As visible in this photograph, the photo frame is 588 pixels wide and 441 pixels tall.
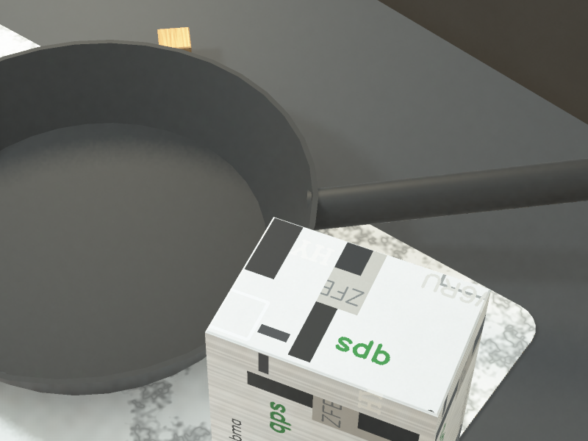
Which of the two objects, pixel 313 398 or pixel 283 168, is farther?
pixel 283 168

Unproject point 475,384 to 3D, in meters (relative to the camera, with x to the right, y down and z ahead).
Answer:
(0.091, 0.082, 0.628)

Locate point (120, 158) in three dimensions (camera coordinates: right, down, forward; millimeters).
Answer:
(-100, -36, 722)

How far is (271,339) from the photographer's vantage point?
449 mm

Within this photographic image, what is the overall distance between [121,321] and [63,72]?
0.168m

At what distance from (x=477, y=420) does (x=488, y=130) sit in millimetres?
205

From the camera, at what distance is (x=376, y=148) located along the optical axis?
738 millimetres

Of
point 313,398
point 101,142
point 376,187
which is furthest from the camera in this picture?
point 101,142

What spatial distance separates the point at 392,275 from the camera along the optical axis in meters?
0.469

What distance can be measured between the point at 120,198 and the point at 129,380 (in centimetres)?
14.5

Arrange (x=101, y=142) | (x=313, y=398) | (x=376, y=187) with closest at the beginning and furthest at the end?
1. (x=313, y=398)
2. (x=376, y=187)
3. (x=101, y=142)

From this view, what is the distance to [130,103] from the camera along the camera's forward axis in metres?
0.737

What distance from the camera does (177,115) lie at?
0.733 meters

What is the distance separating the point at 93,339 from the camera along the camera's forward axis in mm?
637

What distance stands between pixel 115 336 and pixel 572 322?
23.7 cm

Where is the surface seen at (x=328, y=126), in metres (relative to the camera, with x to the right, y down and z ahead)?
(0.020, -0.056, 0.750)

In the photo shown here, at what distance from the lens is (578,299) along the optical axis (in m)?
0.666

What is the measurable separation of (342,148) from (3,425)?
10.09 inches

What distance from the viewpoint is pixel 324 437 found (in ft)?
1.539

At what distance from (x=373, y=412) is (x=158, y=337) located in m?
0.218

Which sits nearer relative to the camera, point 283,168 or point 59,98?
point 283,168

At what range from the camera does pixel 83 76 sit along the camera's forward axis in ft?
2.401

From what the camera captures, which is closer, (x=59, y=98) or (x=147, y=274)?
(x=147, y=274)
